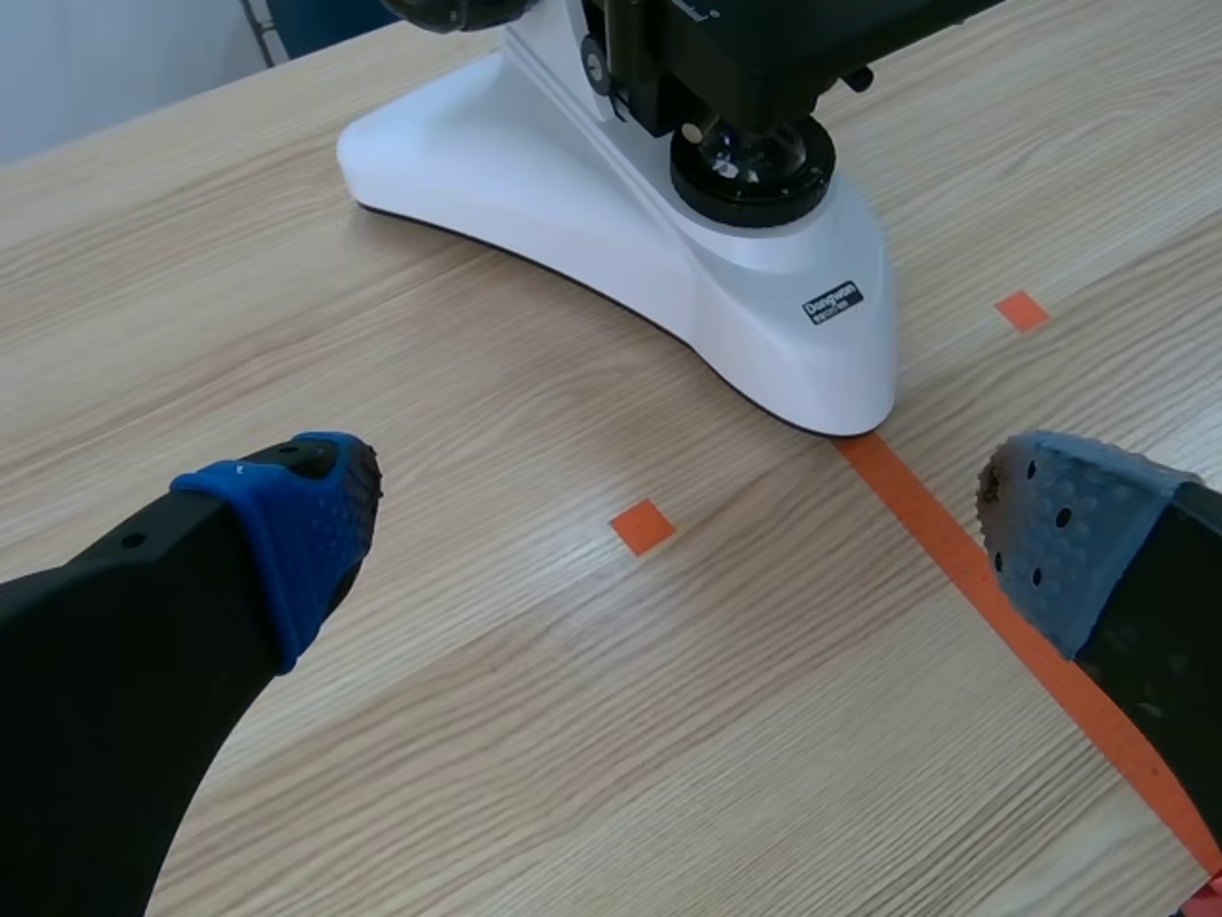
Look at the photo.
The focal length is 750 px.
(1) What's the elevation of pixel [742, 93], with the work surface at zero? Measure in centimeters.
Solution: It's 16.5 cm up.
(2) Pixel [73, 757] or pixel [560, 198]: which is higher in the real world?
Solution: It's pixel [73, 757].
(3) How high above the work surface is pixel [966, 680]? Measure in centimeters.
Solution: Its height is 0.0 cm.
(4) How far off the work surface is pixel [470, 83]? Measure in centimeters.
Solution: It's 6.2 cm up.
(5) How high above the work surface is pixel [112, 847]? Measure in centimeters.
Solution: Its height is 20.9 cm.
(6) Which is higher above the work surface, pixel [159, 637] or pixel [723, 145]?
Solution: Pixel [159, 637] is higher.
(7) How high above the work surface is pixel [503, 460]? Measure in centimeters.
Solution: Its height is 0.0 cm.
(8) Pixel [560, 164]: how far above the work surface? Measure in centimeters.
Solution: Its height is 6.5 cm.
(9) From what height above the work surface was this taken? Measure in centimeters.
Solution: The camera is at 28.2 cm.
